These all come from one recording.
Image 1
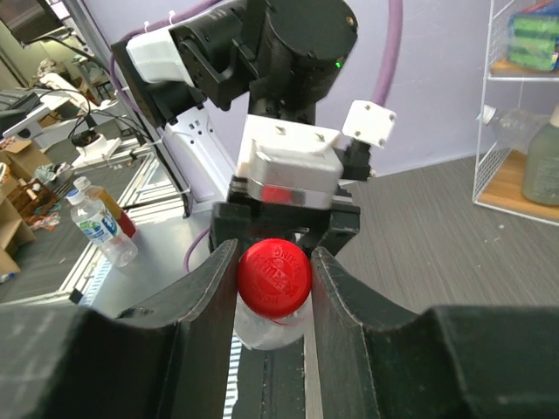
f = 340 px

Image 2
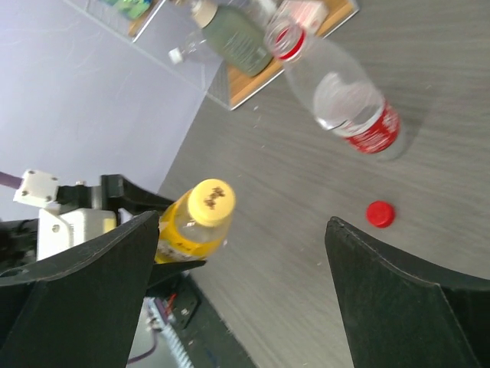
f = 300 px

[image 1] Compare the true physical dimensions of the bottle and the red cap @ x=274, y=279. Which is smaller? the red cap
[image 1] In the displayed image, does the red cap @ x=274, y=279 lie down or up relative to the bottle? down
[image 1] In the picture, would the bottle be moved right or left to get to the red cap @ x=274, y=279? right
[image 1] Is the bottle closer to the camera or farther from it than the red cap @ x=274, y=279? farther
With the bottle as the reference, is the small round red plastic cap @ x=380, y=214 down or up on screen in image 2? down
